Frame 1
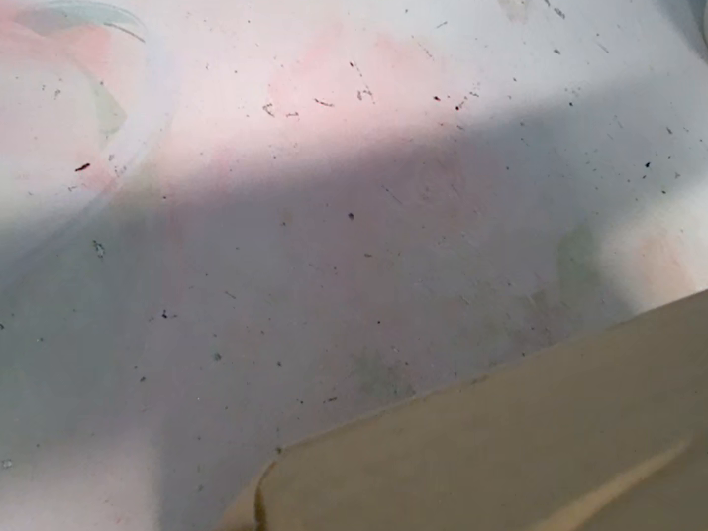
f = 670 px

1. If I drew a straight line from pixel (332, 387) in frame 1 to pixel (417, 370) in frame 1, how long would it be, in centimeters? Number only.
4.4
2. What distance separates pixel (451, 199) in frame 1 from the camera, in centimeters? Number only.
35.8
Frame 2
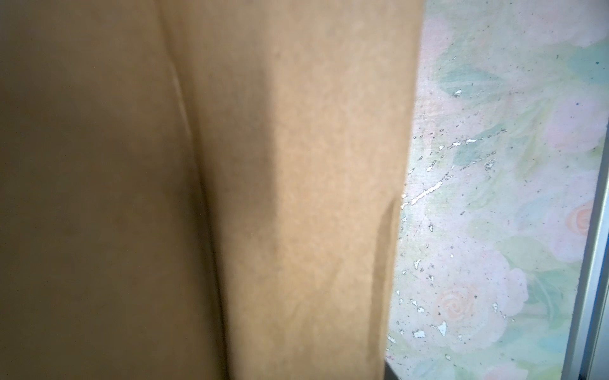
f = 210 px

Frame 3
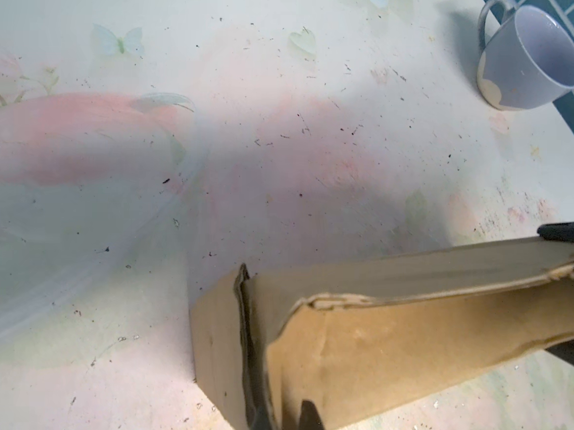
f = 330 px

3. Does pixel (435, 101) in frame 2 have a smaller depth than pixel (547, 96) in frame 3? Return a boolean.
True
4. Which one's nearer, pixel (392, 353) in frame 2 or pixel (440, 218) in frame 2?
pixel (440, 218) in frame 2
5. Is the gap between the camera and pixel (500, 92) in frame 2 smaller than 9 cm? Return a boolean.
False
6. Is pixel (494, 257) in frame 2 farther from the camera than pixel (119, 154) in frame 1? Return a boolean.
False
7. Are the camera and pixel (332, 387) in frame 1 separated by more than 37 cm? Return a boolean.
False
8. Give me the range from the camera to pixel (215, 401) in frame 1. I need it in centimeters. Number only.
26.8
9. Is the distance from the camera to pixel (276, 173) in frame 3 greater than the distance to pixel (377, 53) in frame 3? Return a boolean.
False
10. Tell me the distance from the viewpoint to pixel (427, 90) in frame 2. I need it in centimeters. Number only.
18.9
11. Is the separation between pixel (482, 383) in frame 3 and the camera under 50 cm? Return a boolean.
True
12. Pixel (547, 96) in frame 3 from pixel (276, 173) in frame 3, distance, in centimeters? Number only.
36.9
